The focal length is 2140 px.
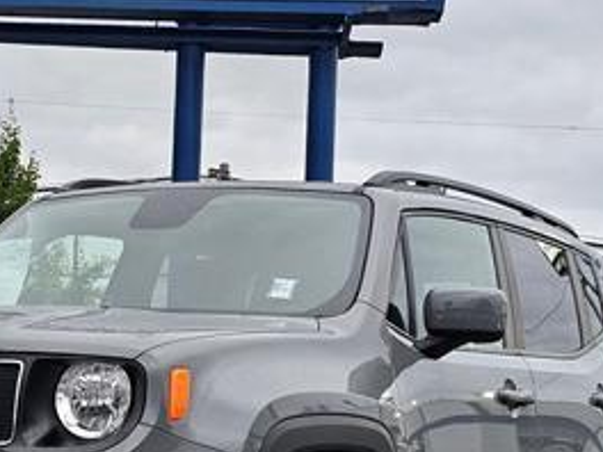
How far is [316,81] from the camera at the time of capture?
70.9 ft

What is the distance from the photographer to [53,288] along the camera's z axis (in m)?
7.44

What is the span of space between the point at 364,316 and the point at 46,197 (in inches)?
69.6

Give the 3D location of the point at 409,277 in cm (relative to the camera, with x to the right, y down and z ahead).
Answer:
(38, 18, 747)

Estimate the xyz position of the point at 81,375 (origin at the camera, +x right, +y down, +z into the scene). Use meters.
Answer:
(-0.63, 0.43, 6.10)

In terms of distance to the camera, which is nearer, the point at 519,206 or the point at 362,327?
the point at 362,327

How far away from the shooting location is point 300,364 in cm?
655

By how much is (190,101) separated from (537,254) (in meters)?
13.1

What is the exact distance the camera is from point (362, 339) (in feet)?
22.7

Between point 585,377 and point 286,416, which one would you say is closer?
point 286,416

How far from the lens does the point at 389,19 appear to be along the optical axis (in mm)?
21566

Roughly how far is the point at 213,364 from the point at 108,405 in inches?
13.7

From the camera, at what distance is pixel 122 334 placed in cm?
627

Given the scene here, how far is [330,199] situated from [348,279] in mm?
497

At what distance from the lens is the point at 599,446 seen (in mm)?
8401

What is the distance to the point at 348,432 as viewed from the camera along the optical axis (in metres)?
6.59

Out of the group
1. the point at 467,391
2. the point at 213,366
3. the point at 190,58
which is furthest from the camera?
the point at 190,58

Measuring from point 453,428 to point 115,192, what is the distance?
63.9 inches

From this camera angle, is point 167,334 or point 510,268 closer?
point 167,334

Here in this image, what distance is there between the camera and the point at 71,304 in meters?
7.23

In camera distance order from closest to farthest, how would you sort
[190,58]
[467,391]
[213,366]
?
[213,366] < [467,391] < [190,58]

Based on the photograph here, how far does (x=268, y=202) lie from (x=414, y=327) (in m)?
0.71

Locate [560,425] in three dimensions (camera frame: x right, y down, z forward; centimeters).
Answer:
(97, 75, 807)
